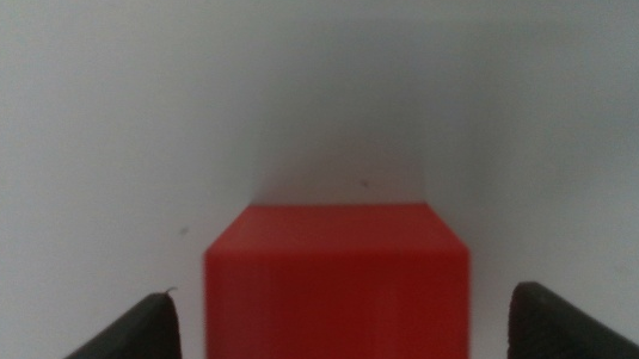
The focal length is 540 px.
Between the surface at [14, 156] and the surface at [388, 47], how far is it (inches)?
~4.4 in
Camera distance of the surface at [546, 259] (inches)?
~6.2 in
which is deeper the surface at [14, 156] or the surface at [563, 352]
The surface at [14, 156]
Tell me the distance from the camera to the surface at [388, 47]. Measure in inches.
~6.1 in
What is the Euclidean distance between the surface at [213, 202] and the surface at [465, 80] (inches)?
~3.2 in
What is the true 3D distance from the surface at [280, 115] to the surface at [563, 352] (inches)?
~3.7 in
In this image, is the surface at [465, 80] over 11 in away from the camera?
No
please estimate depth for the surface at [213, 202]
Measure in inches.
~6.2 in
